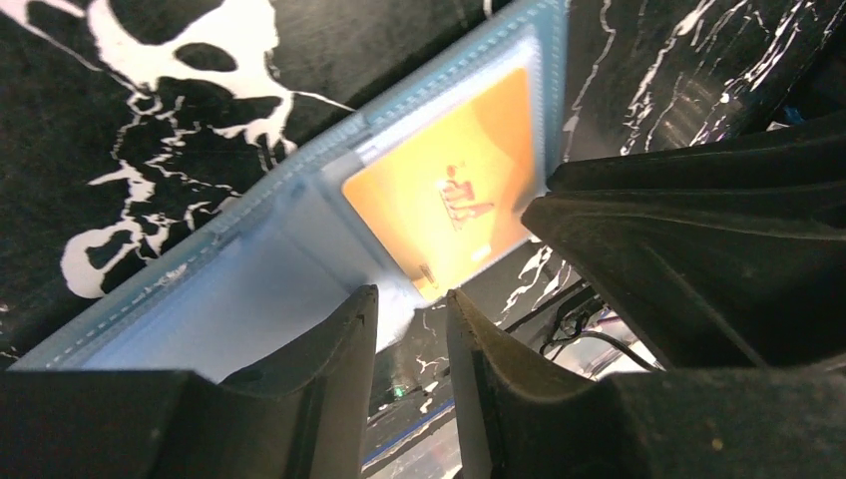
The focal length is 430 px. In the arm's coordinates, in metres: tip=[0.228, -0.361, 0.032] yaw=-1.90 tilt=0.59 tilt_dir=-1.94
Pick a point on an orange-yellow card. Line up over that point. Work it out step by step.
Orange-yellow card: pixel (442, 195)
Going straight down, the gripper lands at: (397, 280)
Error right in the image: about 0.015 m
Error up in the image: about 0.036 m
Image right, in the arm's axes = (cos(yaw), sin(yaw)) = (cos(-1.90), sin(-1.90)) = (-0.323, -0.946)
Image up, in the arm's axes = (-sin(yaw), cos(yaw)) = (0.946, -0.323)
Move = error right * image right + error up * image up = 0.015 * (-0.323, -0.946) + 0.036 * (0.946, -0.323) = (0.029, -0.026) m
Goal = tip + move = (0.228, -0.361) + (0.029, -0.026) = (0.257, -0.387) m
Distance to move = sqrt(0.029^2 + (-0.026)^2) = 0.039 m
Lined up before moving (within 0.02 m)? 0.039 >= 0.02, so no
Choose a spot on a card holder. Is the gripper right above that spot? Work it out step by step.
Card holder: pixel (397, 197)
Going straight down, the gripper lands at: (397, 280)
Error right in the image: about 0.000 m
Error up in the image: about 0.042 m
Image right, in the arm's axes = (cos(yaw), sin(yaw)) = (cos(-1.90), sin(-1.90)) = (-0.323, -0.946)
Image up, in the arm's axes = (-sin(yaw), cos(yaw)) = (0.946, -0.323)
Move = error right * image right + error up * image up = 0.000 * (-0.323, -0.946) + 0.042 * (0.946, -0.323) = (0.040, -0.014) m
Goal = tip + move = (0.228, -0.361) + (0.040, -0.014) = (0.268, -0.375) m
Distance to move = sqrt(0.040^2 + (-0.014)^2) = 0.042 m
Lined up (within 0.02 m)? 0.042 >= 0.02, so no
